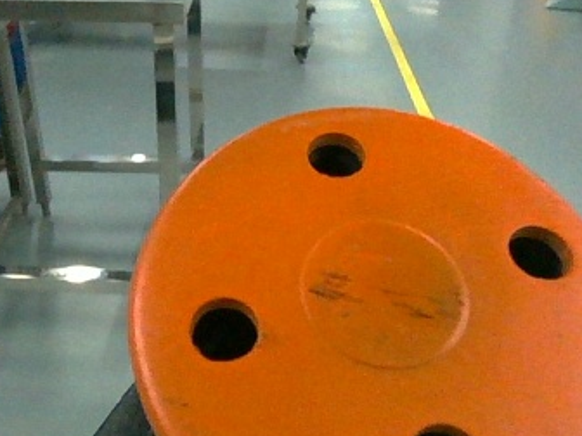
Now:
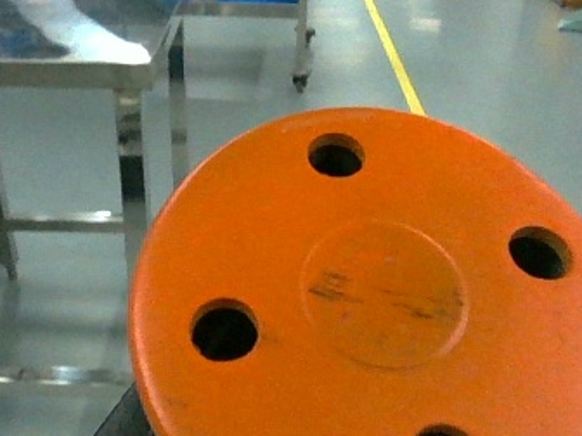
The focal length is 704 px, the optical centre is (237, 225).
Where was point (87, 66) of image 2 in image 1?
[129, 4]
